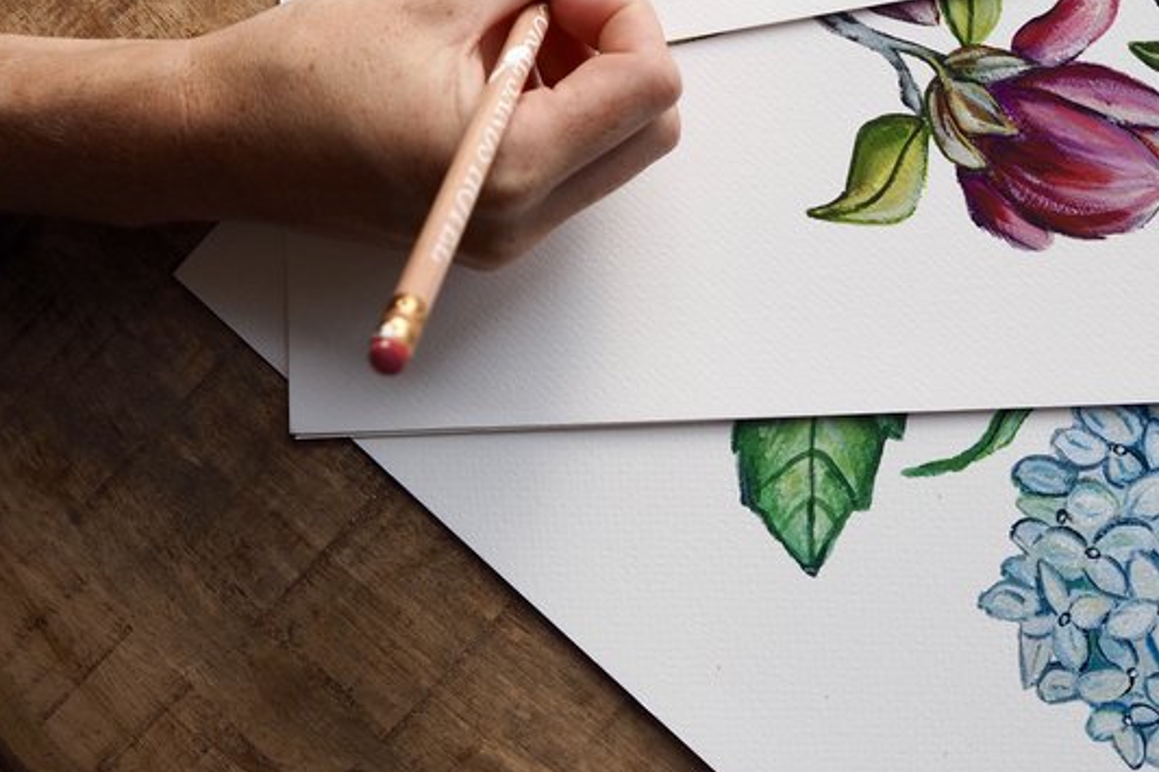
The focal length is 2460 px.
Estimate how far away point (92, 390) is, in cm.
54.2
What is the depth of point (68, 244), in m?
0.55
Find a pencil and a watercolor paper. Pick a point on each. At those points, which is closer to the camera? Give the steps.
Pencil: at (457, 194), depth ≈ 48.6 cm
Watercolor paper: at (1094, 164), depth ≈ 53.9 cm
Compare the depths: 48.6 < 53.9
Answer: pencil
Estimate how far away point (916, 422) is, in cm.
53.6
